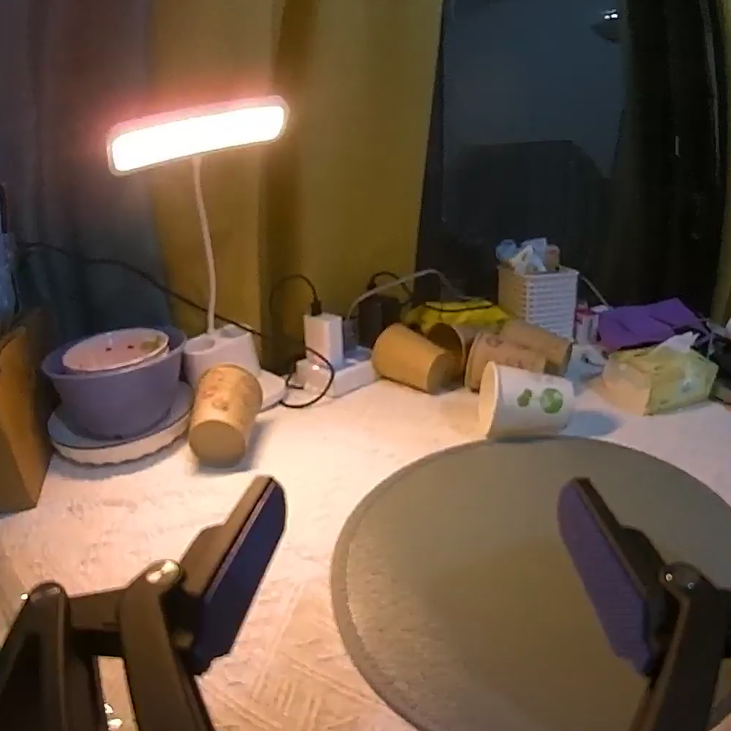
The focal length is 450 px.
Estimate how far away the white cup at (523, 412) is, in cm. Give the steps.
Real size ≈ 6.1 cm
Edge pixels: (518, 436), (532, 372)
Size in the image = √((532 - 518)² + (436 - 372)²) = 66 px
Depth = focal length × real size / size in the image = 450 × 6.1 / 66 = 41.6 cm
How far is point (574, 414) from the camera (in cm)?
46.1
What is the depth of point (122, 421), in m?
0.35
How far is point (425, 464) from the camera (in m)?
0.38
